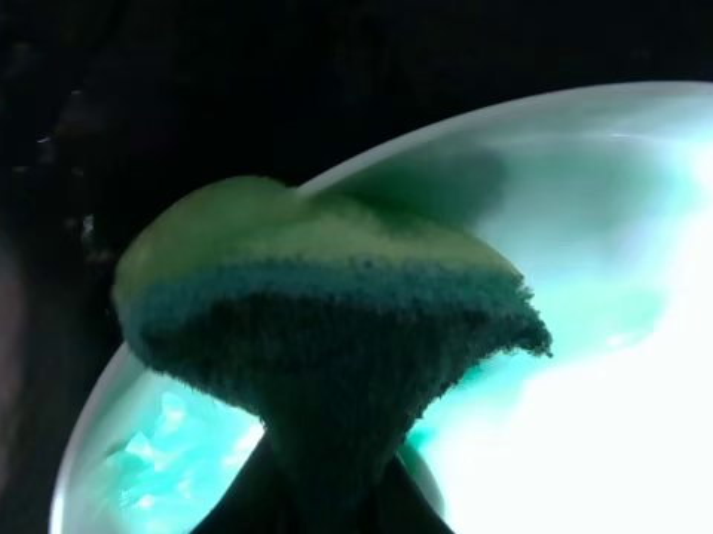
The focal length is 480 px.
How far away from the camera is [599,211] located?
9.1cm

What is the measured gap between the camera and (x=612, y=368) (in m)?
0.11

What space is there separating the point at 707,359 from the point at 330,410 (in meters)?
0.09

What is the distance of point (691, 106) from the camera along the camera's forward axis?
0.272 ft

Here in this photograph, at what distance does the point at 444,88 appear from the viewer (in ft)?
0.26

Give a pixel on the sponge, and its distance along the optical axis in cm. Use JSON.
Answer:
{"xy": [321, 318], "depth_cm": 6.7}

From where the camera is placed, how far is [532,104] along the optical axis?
79mm

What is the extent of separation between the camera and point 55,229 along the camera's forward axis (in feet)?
0.25

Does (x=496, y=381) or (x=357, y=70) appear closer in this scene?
(x=357, y=70)

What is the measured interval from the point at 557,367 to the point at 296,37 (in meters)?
0.09

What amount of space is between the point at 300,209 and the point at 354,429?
33mm

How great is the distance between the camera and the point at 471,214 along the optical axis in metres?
0.09

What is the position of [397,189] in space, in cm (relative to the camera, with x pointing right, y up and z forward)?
(0.7, 1.3, 8.3)

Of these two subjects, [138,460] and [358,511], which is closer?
[358,511]

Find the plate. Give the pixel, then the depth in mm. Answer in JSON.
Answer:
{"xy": [618, 282], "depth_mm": 100}

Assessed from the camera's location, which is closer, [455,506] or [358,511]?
[358,511]

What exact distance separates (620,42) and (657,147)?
0.063ft

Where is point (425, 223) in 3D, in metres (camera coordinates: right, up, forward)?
(0.012, 0.007, 0.083)

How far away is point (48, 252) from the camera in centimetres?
7.7
